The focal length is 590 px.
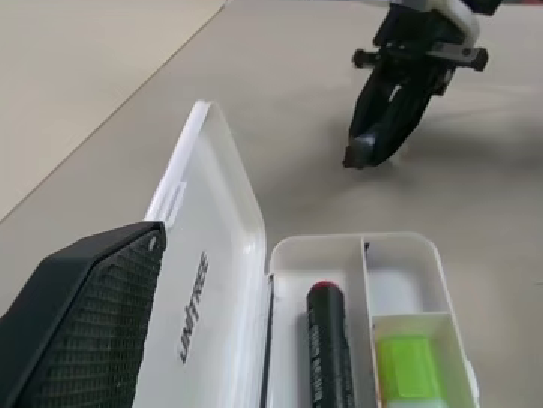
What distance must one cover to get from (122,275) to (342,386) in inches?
6.95

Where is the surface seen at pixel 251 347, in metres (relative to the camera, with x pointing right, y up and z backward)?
(-0.009, -0.063, -0.261)

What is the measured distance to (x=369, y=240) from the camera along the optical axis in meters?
0.32

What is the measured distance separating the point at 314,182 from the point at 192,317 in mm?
212

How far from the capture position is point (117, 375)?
82 mm

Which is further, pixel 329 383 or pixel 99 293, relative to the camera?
pixel 329 383

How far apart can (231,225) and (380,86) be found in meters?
0.16

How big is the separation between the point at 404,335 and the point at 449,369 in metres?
0.03

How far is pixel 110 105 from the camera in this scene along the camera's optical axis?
526mm

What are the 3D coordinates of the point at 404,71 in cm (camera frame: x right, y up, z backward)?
(8.4, 8.4, -37.2)

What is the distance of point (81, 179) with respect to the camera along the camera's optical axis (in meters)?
0.43

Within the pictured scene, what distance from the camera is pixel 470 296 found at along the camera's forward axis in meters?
0.30

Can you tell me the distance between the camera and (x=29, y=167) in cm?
44.7

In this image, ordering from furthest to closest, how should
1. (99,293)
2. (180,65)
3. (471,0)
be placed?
1. (180,65)
2. (471,0)
3. (99,293)

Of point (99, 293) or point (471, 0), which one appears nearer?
point (99, 293)

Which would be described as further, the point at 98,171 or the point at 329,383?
the point at 98,171

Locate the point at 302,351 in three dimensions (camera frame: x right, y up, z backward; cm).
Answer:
(1.5, -7.0, -27.9)

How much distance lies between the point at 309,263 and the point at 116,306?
0.779ft

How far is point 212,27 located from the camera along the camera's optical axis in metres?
0.69

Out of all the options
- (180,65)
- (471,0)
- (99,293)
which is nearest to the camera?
(99,293)

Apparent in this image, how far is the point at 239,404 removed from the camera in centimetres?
23.5

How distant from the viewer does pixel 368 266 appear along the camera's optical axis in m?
0.32

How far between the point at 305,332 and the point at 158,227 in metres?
0.20
